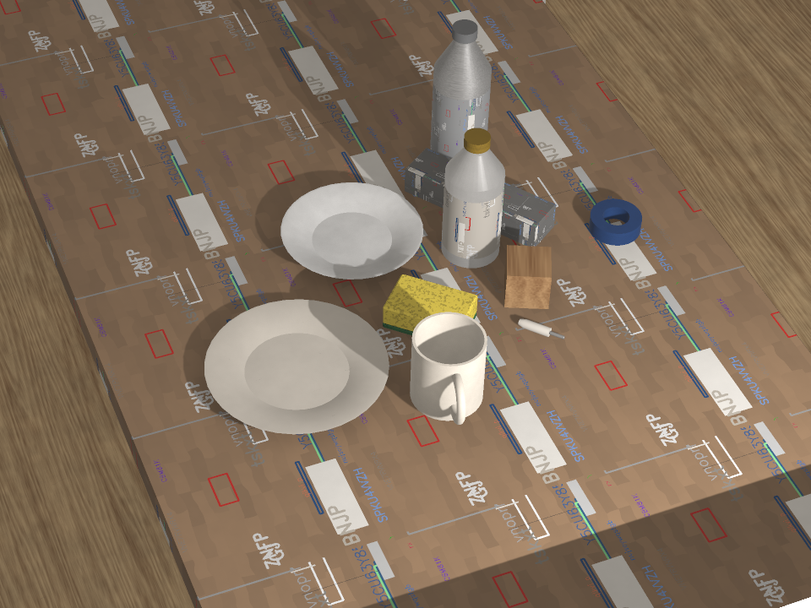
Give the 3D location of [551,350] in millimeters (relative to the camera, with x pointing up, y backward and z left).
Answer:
(-52, -2182, -164)

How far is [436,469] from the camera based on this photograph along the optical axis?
6.741 ft

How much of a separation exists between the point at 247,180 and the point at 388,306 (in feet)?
0.998

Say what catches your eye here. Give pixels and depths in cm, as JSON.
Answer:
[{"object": "plate", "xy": [351, 230], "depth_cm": 230.7}, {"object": "bottle", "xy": [473, 203], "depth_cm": 220.0}]

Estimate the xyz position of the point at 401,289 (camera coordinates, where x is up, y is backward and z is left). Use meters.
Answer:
(0.017, -2.199, 0.004)

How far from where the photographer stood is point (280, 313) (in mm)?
2196

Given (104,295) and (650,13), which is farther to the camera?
(650,13)

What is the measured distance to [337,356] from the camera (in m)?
2.161

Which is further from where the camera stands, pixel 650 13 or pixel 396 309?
pixel 650 13

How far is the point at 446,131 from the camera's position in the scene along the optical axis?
2341 millimetres

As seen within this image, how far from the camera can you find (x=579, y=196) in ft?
7.765

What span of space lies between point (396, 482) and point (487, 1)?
86.1 centimetres

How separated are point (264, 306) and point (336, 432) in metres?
0.197

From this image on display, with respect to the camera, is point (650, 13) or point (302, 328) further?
point (650, 13)

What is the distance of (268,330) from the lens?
218.2 centimetres

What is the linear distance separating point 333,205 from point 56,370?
3.079 ft

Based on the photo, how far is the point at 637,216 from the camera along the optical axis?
7.595 feet

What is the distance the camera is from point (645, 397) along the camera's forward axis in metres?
2.135
